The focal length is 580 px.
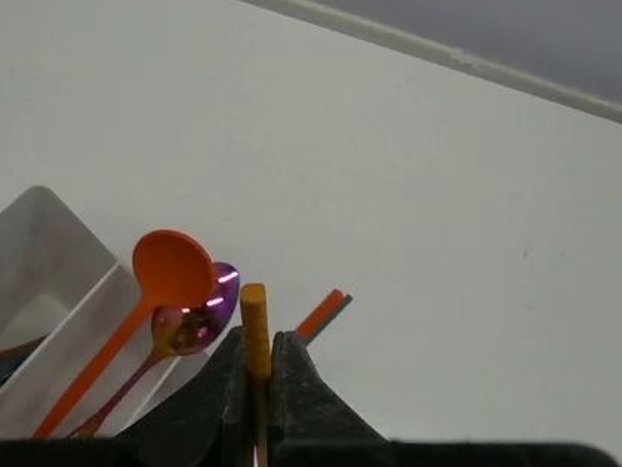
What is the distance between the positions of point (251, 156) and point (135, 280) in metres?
0.210

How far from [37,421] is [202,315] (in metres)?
0.107

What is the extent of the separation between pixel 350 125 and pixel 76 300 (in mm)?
279

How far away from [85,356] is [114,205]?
140mm

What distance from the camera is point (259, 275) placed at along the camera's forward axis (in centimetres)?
41.8

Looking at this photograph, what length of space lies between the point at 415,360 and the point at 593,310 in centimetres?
20.4

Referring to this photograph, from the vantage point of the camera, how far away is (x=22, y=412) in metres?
0.257

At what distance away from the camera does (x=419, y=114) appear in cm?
55.4

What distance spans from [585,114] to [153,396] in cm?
57.5

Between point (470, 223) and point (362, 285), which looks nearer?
point (362, 285)

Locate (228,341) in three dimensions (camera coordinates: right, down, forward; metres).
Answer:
(-0.019, 0.025, 0.133)

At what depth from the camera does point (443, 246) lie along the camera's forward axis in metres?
0.496

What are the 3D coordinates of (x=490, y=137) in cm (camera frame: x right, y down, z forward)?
(17.4, -9.3, 57.8)

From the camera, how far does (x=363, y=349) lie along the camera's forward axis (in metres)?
0.425

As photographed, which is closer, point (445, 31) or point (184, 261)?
point (184, 261)

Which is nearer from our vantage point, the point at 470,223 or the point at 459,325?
the point at 459,325

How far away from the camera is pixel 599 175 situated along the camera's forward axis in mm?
618

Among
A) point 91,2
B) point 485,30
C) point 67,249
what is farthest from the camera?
point 485,30

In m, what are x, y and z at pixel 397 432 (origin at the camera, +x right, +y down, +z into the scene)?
(0.062, 0.142, 0.407)

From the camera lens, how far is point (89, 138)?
41.3 cm

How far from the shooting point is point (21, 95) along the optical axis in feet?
1.334

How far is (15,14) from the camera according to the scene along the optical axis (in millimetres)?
433

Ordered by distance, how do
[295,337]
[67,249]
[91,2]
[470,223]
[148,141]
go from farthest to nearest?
1. [470,223]
2. [91,2]
3. [148,141]
4. [67,249]
5. [295,337]
